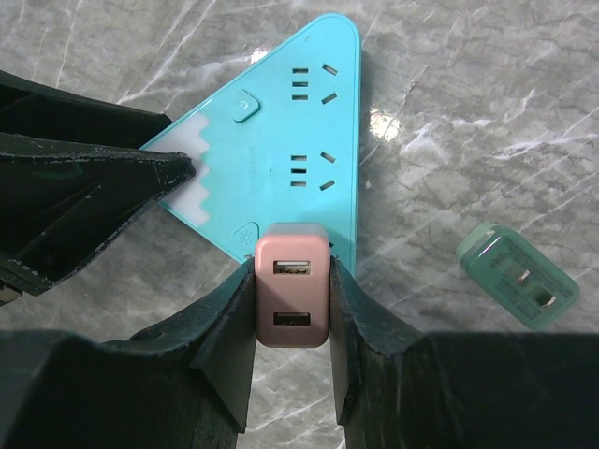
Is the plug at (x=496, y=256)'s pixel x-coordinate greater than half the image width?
yes

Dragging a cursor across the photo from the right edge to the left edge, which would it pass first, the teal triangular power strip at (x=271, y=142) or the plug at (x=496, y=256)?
the plug

